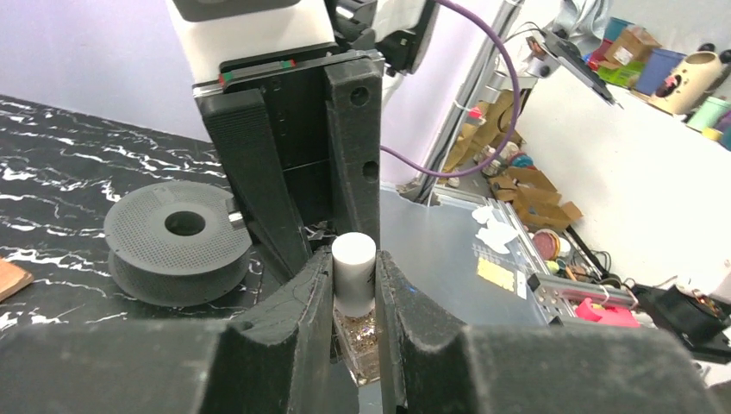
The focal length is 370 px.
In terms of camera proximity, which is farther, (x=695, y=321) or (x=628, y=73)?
(x=628, y=73)

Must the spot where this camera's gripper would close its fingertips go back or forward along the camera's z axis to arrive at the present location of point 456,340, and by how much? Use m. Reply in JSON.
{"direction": "back", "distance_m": 0.115}

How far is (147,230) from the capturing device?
50.3 centimetres

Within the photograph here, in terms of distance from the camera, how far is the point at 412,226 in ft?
2.692

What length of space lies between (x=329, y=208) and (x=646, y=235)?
2.644 meters

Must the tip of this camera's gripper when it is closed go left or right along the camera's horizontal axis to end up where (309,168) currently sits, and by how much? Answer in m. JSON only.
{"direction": "left", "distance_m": 0.020}

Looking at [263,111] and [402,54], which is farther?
[402,54]

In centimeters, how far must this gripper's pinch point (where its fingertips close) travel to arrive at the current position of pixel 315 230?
4.2

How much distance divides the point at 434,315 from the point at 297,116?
10.3 cm

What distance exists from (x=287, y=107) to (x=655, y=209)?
267.6 centimetres

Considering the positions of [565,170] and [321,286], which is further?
[565,170]

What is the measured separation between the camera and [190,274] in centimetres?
46.8

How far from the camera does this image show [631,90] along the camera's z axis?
2.545 m

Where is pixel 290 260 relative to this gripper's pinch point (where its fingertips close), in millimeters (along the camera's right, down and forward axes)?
(-26, 4, 9)

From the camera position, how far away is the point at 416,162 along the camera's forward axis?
2.940 feet

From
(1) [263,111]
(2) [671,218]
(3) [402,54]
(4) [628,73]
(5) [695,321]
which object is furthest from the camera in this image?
(4) [628,73]

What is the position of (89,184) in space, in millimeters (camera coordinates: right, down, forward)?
(-459, -45, 628)

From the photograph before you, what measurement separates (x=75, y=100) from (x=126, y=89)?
114 mm

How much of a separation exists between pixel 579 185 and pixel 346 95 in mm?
3019

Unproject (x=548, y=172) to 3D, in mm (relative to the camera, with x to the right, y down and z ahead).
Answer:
(1544, -313, 3013)

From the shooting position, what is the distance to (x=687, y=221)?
78.27 inches

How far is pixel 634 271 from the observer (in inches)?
87.45

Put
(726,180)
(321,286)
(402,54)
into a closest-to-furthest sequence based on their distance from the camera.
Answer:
1. (321,286)
2. (402,54)
3. (726,180)

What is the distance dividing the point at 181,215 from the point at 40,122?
43.0 centimetres

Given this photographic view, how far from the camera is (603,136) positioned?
255.7 cm

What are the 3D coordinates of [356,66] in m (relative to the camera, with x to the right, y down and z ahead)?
(-0.001, -0.056, 0.146)

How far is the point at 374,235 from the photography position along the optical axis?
0.169m
